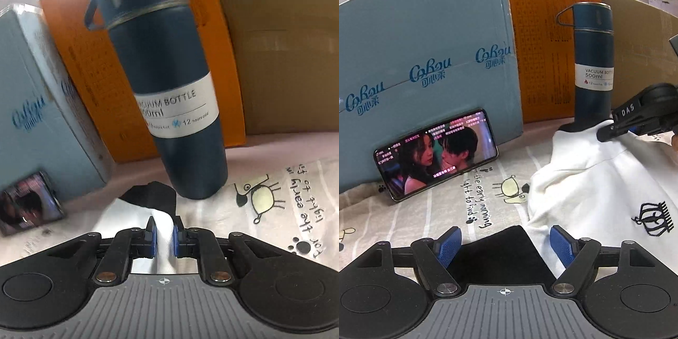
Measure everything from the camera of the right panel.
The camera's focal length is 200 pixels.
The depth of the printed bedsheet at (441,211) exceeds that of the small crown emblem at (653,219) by 0.058 m.
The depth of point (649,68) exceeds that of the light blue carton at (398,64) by 0.152 m.
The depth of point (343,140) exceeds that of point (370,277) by 0.137 m.
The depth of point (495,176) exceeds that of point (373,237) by 0.070 m.
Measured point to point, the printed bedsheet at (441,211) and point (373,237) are 0.090 m apart.
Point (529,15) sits 0.263 m from the camera.
